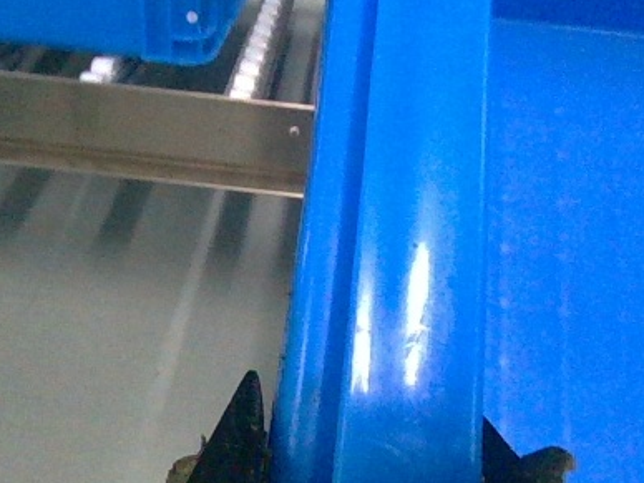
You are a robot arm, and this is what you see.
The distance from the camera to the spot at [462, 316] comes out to 7.6 cm.
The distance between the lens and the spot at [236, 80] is 68.3 cm.
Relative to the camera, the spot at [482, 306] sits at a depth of 8.1 cm.
